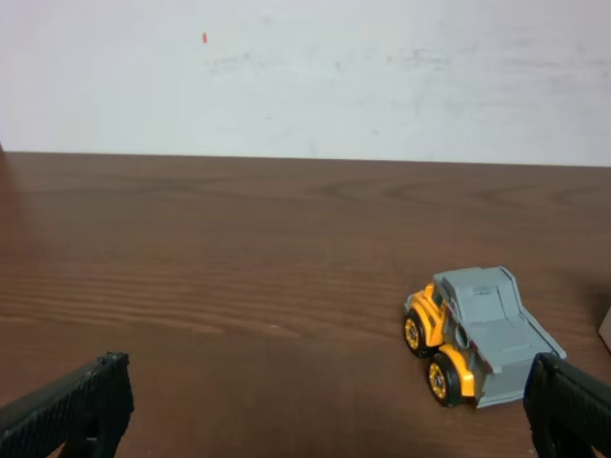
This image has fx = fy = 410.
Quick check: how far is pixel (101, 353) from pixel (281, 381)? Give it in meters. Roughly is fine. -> Roughly 0.14 m in a straight line.
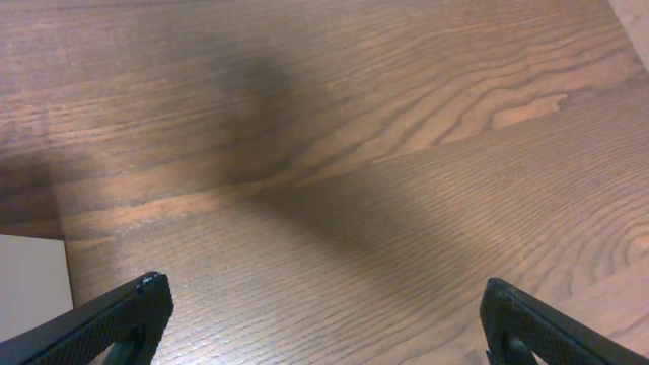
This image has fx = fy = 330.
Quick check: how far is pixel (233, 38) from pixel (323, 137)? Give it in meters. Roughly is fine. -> Roughly 0.12 m in a straight line.
